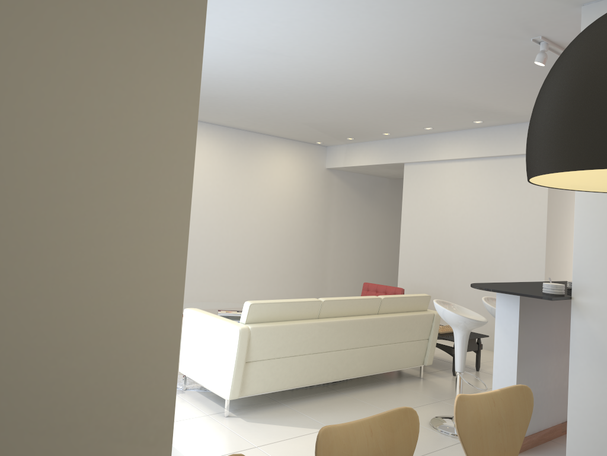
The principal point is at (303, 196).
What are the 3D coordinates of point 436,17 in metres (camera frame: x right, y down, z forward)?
(1.01, -1.35, 3.97)

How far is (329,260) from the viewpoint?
10.4 metres

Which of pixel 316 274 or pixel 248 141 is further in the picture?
pixel 316 274

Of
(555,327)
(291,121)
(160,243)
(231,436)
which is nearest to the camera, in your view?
(160,243)

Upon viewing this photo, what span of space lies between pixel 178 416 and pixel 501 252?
5.08m

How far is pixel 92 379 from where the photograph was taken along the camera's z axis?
1.92 metres

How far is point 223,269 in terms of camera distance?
8.92m

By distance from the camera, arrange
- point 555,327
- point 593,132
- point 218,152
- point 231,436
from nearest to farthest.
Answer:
point 593,132
point 231,436
point 555,327
point 218,152

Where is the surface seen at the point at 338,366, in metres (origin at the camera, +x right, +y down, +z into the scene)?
(0.32, 1.57, 4.87)

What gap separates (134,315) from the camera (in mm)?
2017

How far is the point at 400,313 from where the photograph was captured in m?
5.36

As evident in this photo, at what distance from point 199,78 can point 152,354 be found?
113 centimetres

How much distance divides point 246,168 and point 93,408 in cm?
741

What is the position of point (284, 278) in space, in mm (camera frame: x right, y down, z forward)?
(-357, 1503, 9730)

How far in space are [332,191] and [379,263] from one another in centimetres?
206

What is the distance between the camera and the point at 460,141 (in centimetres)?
801

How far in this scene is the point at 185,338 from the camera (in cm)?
477

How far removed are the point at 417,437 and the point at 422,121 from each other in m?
6.08

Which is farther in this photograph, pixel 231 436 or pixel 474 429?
pixel 231 436

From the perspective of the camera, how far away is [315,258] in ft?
33.5

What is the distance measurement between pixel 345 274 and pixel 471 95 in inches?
217

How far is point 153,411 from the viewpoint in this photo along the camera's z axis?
2.06 metres
